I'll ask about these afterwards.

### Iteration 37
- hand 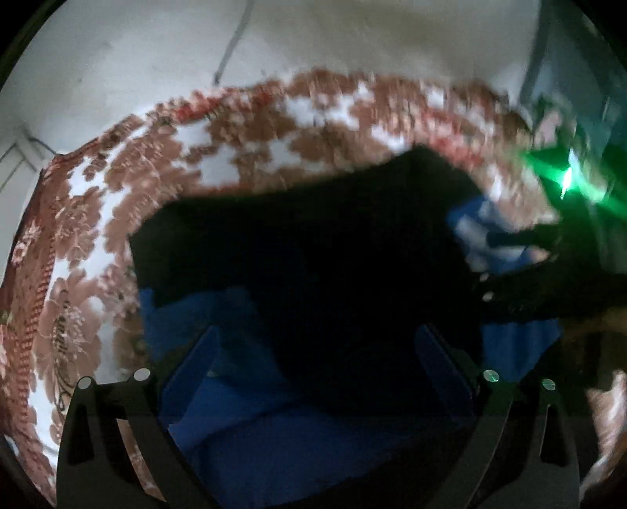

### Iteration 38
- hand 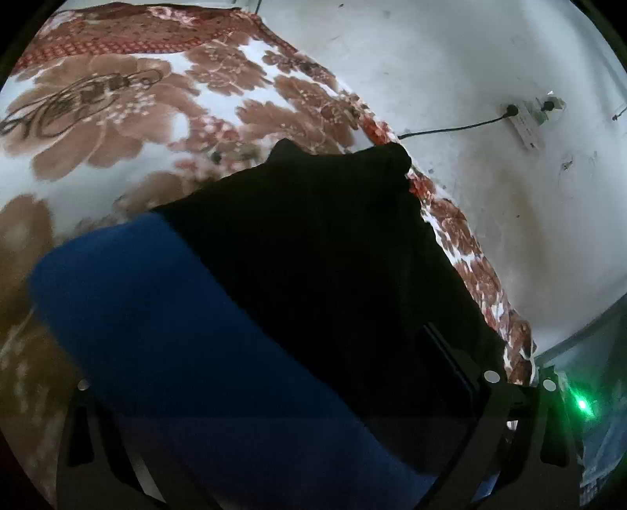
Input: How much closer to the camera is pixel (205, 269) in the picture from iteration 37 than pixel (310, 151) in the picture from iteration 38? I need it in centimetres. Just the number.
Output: 8.5
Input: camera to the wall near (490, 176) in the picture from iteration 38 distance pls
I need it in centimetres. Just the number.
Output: 57.9
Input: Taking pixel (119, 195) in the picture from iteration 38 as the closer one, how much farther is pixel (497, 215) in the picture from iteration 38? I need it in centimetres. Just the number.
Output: 53.2
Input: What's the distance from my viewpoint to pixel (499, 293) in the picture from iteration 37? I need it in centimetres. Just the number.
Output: 13.4
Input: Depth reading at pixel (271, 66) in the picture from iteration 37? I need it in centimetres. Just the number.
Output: 52.4
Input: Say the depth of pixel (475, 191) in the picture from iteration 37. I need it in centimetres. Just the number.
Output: 32.0
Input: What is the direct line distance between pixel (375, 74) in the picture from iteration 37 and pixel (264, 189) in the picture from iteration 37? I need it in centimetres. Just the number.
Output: 58.2
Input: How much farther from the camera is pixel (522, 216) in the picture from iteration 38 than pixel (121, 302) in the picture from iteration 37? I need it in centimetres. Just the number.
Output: 37.2
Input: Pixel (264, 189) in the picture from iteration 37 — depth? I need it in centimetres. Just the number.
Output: 35.1
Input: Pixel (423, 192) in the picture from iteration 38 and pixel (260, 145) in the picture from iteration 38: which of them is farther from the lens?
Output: pixel (423, 192) in the picture from iteration 38
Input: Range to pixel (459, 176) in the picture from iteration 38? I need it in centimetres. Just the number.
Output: 61.9
